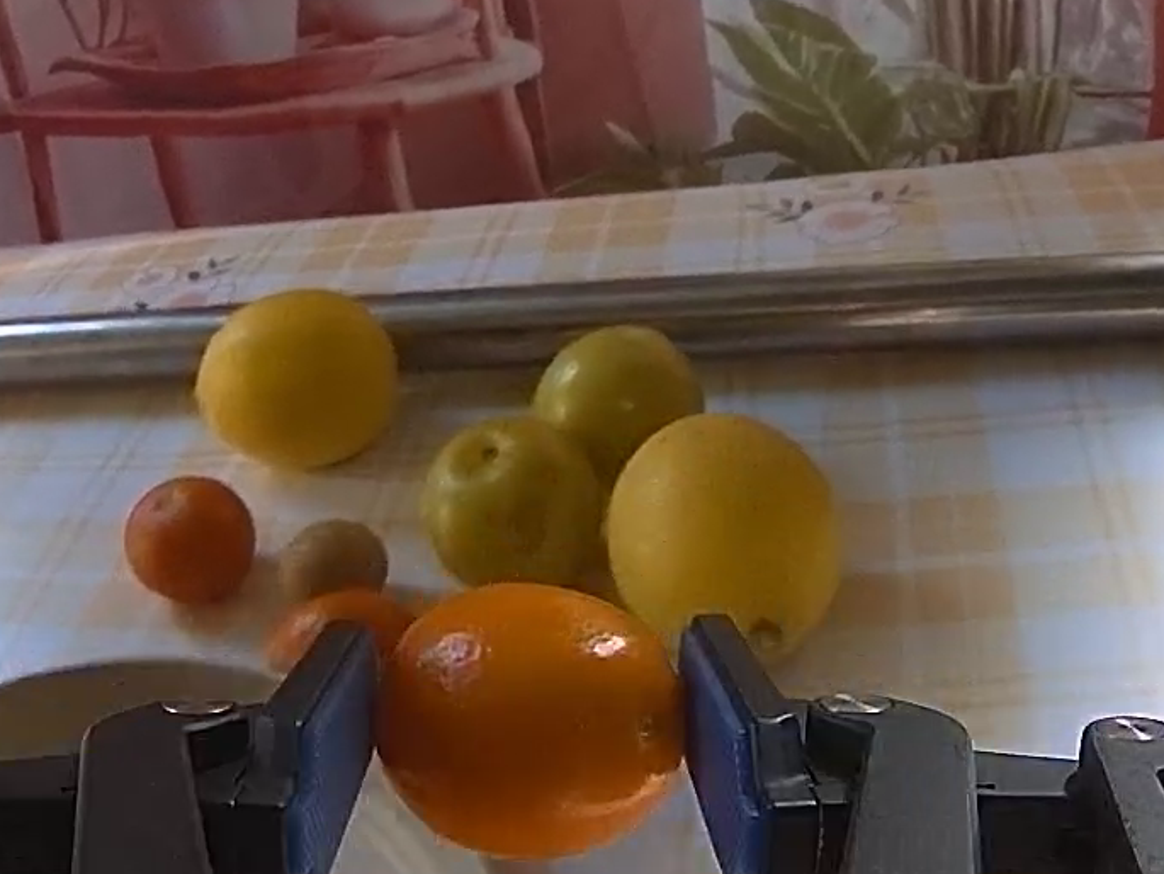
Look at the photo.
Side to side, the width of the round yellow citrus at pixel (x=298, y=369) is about 6.3 cm.
